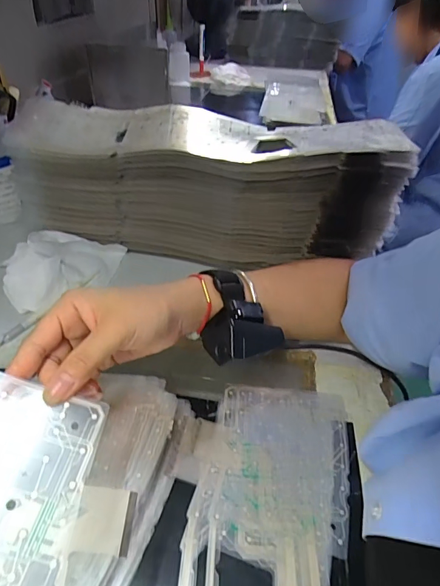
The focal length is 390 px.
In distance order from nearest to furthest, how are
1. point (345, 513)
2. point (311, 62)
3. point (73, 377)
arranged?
1. point (73, 377)
2. point (345, 513)
3. point (311, 62)

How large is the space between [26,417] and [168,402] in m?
0.12

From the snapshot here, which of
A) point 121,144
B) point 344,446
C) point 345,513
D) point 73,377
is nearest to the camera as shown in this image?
point 73,377

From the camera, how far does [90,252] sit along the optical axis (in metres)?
0.52

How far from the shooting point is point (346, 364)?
406mm

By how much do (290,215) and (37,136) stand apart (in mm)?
301

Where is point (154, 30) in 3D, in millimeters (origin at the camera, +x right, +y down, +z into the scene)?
(-221, -888, 1316)

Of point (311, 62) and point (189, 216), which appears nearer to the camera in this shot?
point (189, 216)

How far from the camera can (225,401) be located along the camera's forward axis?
0.36 m

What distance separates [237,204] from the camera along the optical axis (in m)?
0.45

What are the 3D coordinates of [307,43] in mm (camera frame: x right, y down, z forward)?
(343, -979, 1525)

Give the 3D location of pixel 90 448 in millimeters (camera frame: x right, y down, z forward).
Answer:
(-77, 92, 232)

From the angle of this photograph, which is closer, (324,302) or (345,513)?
(345,513)

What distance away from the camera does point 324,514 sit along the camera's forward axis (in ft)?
0.96

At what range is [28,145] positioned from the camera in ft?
1.44

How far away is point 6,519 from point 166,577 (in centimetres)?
11.7

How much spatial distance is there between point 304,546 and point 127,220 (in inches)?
15.43

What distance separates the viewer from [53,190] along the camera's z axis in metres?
0.48

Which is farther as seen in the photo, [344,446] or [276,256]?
[276,256]

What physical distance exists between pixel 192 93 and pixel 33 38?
22.51 inches

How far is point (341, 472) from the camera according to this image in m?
0.32

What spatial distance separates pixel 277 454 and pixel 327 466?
0.04m

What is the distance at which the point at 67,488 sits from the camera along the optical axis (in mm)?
219
